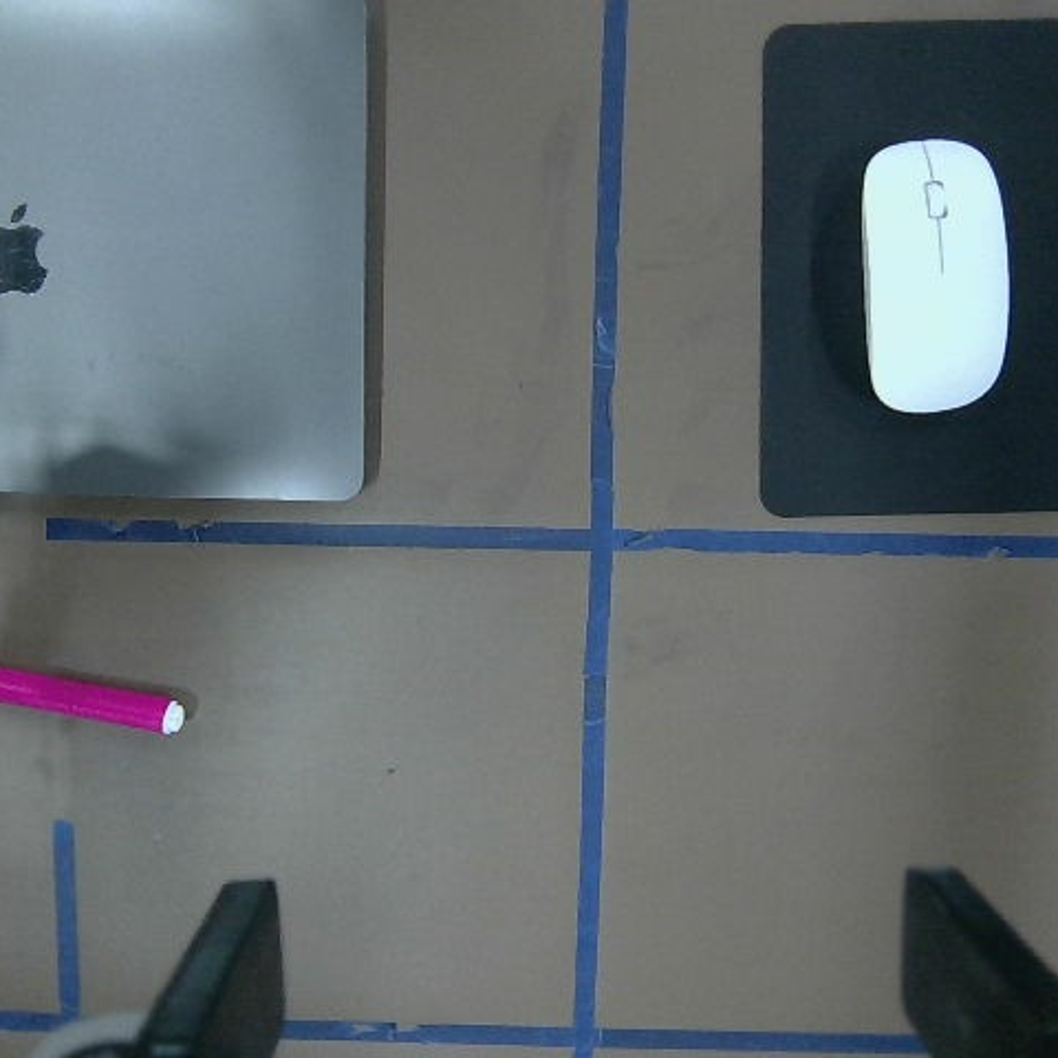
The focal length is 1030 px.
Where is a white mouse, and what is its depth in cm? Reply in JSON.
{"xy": [933, 208], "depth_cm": 42.2}
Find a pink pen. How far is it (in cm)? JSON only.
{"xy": [139, 710], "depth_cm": 46.2}
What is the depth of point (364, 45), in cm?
43.2
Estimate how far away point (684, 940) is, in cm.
48.5
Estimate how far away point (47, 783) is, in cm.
48.0
